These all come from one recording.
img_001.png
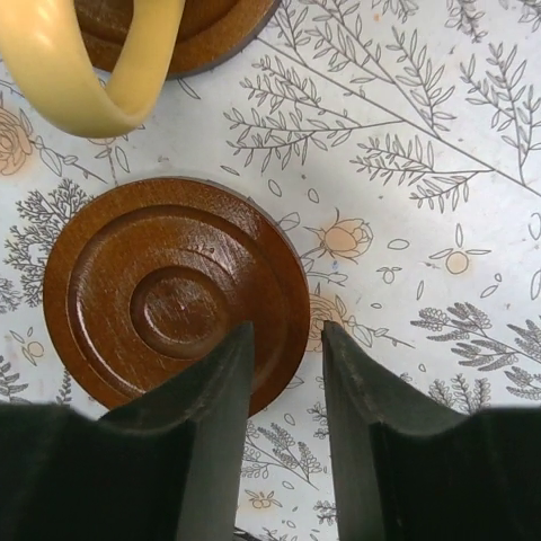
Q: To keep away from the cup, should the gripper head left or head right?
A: right
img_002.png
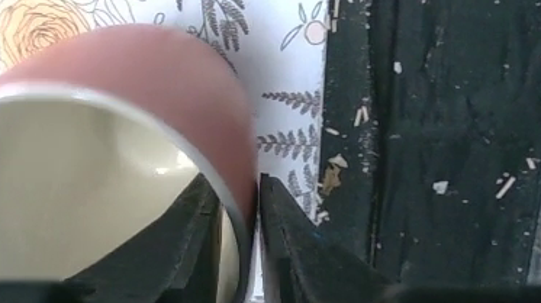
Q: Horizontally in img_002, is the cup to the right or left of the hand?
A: left
